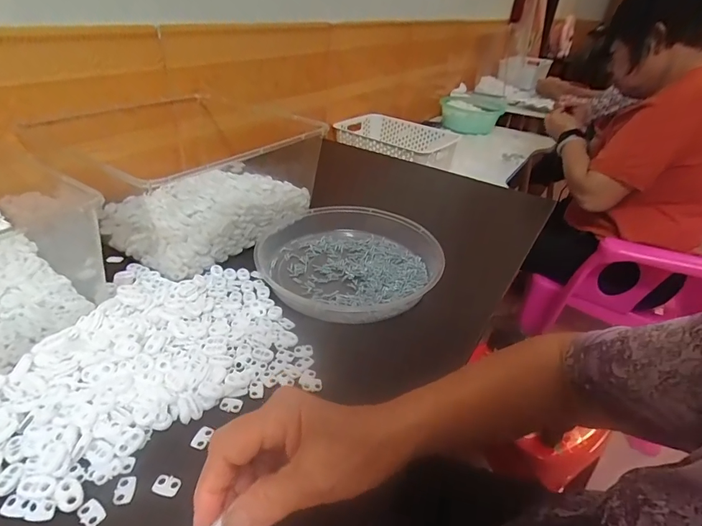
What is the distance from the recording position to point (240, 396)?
356 mm

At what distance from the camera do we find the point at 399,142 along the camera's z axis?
4.064 ft

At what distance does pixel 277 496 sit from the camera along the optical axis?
213 mm

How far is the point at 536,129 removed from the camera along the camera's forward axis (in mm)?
1626

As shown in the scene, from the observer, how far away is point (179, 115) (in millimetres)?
727

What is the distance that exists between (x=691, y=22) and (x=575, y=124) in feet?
1.122

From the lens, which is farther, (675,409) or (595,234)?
(595,234)

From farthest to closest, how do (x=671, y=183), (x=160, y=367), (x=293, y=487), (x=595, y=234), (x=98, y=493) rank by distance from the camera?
(x=595, y=234) > (x=671, y=183) > (x=160, y=367) > (x=98, y=493) > (x=293, y=487)

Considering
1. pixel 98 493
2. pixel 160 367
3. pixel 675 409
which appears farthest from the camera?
pixel 160 367

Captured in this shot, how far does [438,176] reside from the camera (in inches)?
33.99

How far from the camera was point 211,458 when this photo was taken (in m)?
0.218

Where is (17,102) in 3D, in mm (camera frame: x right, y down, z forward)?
(-433, -209, 515)

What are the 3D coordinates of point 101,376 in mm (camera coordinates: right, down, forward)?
(-213, 97, 338)

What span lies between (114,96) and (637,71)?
1129 millimetres

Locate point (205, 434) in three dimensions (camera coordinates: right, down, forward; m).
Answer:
(-0.119, 0.140, 0.324)

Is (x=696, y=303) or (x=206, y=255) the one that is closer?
(x=206, y=255)

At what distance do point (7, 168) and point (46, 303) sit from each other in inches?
8.83

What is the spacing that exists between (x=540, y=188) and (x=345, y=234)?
5.904ft

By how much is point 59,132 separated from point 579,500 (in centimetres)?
78.0

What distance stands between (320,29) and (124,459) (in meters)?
0.998

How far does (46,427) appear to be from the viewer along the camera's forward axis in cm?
30.5

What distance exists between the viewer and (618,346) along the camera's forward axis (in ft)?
0.937
